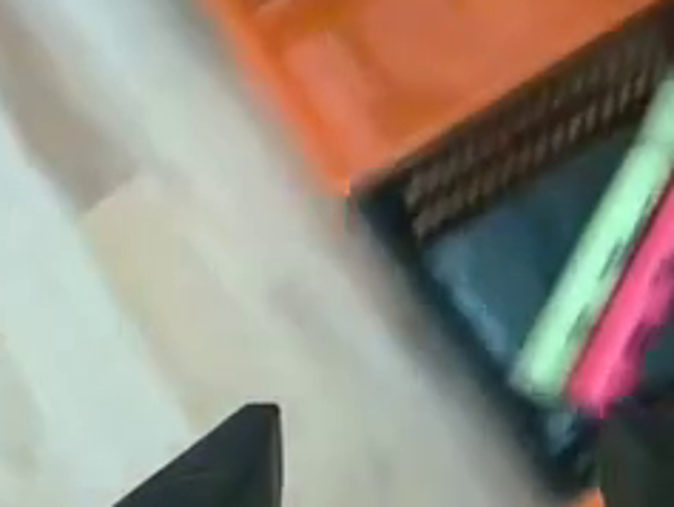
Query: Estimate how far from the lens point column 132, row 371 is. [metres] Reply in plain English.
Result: Point column 132, row 371 has a depth from the camera of 0.325 metres.
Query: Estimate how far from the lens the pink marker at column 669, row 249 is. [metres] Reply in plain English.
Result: The pink marker at column 669, row 249 has a depth from the camera of 0.297 metres.
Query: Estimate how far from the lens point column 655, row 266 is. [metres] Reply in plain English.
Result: Point column 655, row 266 has a depth from the camera of 0.296 metres.
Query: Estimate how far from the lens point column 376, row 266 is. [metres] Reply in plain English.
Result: Point column 376, row 266 has a depth from the camera of 0.326 metres.
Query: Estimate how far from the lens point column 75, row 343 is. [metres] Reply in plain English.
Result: Point column 75, row 343 has a depth from the camera of 0.331 metres.
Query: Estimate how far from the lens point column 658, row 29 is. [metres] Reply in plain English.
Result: Point column 658, row 29 has a depth from the camera of 0.294 metres.
